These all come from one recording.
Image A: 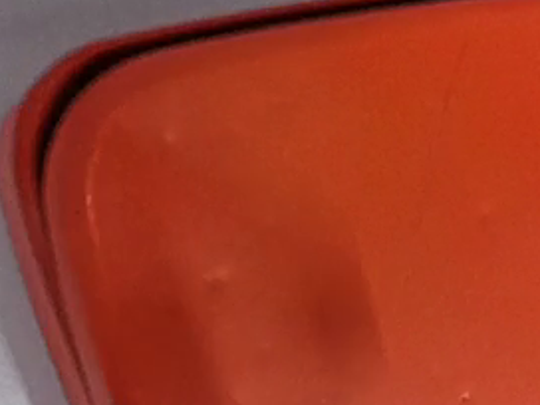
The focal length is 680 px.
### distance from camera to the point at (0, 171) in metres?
0.160 m

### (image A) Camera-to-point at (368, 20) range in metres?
0.129 m

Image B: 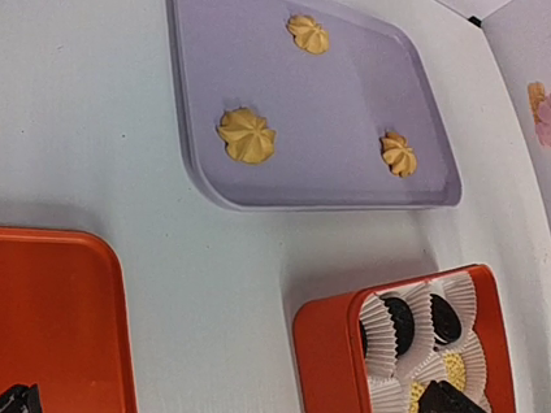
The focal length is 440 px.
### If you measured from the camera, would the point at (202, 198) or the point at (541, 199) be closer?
the point at (202, 198)

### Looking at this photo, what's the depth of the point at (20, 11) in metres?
0.237 m

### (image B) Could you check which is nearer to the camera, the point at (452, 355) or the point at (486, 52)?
the point at (452, 355)

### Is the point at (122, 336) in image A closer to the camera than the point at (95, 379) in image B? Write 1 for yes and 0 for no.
1

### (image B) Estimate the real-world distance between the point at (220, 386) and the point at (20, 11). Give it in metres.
0.273 m

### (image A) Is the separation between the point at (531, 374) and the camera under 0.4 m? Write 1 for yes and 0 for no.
1

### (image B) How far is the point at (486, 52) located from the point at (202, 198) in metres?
0.635 m

